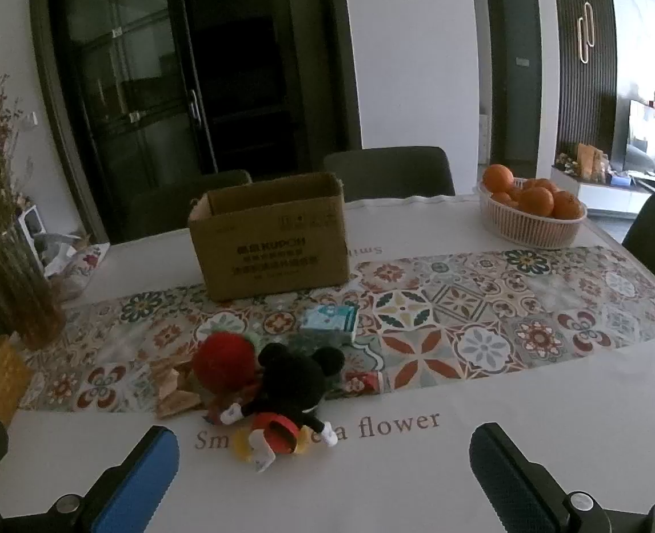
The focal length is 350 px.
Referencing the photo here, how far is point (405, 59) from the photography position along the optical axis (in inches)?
55.12

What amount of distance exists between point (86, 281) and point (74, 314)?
112 mm

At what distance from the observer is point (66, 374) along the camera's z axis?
1.500 feet

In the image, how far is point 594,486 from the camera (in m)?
0.23

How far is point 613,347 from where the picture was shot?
0.39 metres

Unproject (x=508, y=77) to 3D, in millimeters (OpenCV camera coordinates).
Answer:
(1764, -1961, 2809)

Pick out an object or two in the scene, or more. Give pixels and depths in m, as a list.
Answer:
- black mouse plush toy (291, 389): 0.325 m
- teal packet (331, 319): 0.463 m
- open cardboard box (270, 235): 0.516 m
- red fuzzy ball (225, 360): 0.373 m
- table (404, 532): 0.242 m

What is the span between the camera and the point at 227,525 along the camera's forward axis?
0.26m

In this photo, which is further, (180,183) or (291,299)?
(180,183)

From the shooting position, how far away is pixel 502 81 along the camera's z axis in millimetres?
2959

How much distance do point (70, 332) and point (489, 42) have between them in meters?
4.00

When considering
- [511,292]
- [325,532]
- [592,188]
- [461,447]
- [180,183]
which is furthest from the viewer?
[592,188]

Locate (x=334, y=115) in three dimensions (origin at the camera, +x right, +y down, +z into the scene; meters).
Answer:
(0.038, -0.798, 1.736)

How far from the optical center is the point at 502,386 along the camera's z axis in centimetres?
36.8

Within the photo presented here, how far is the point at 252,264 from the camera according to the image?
538mm

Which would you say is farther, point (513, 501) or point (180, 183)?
point (180, 183)

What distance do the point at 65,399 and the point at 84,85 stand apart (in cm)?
180.9

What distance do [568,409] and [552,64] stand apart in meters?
2.94
